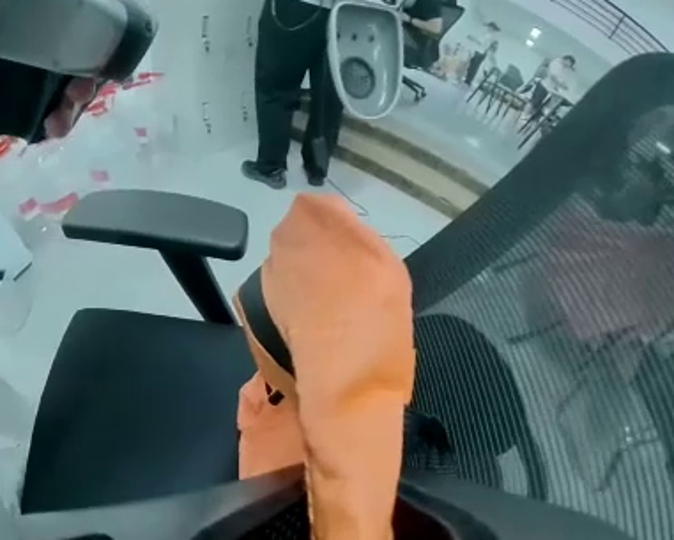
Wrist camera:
If I'm looking through this camera, how far away is the chair seat at <130, 401>? Report lengths in inches.
=> About 11.8in.
Can you tell if pixel <271, 151> is more than 45in away from the camera?
=> Yep.
Distance between the chair seat at <130, 401> and pixel <271, 151> please
Report lengths in inches.
=> About 56.6in.
If I'm looking through this camera, how far away is pixel <533, 331>? Report lengths in inches.
=> About 6.1in.
Pixel <245, 162> is less than 27in from camera, true?
=> Nope.
Verify: pixel <566, 165> has smaller depth from the camera than pixel <140, 169>.
=> Yep.
Which sits further from the lens, pixel <149, 406> or pixel <186, 130>?
=> Pixel <186, 130>.
If you measured straight from pixel <186, 130> to pixel <149, 406> with a ruler, what would you get? Report lengths in inches.
=> About 62.6in.
